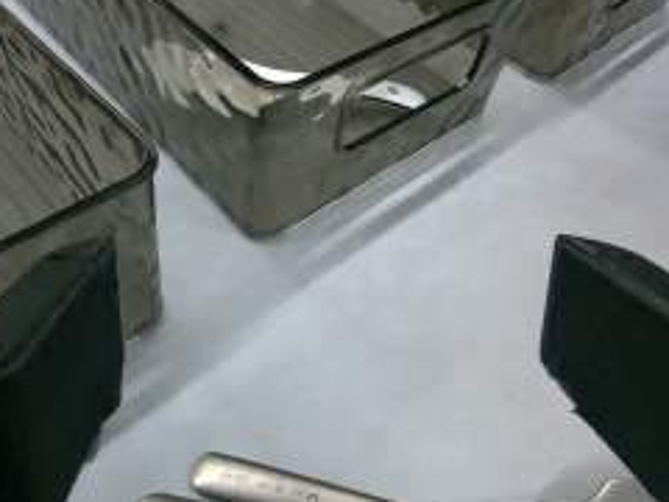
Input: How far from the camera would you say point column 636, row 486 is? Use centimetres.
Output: 18.7 cm
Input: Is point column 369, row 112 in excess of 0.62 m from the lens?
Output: Nope
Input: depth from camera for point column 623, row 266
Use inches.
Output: 3.4 in
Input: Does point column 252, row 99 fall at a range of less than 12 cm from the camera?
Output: Nope
